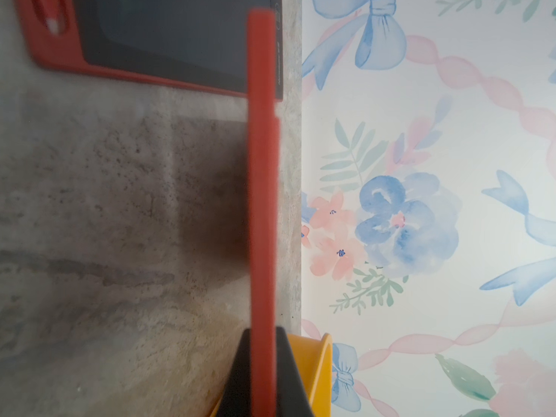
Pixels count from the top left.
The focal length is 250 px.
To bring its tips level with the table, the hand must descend seven centimetres.
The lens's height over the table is ten centimetres.
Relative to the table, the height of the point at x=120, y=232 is zero centimetres.
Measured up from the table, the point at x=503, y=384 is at twenty-nine centimetres.
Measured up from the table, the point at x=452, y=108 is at eighteen centimetres.
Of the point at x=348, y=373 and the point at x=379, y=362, the point at x=348, y=373 is lower.
